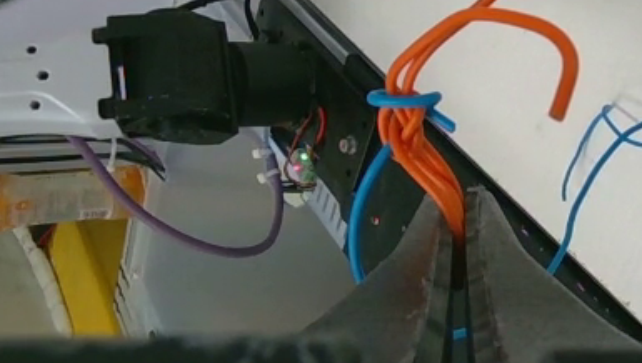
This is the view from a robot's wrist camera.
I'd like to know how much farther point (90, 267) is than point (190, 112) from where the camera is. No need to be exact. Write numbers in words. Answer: two hundred forty-two centimetres
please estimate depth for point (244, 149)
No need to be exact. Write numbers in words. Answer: sixty-seven centimetres
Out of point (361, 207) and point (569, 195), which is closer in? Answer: point (569, 195)
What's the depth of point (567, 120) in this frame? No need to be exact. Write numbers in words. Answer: thirty-four centimetres
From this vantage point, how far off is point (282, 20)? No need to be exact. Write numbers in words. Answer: fifty-nine centimetres
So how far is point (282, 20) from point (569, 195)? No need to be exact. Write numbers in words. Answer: thirty-two centimetres
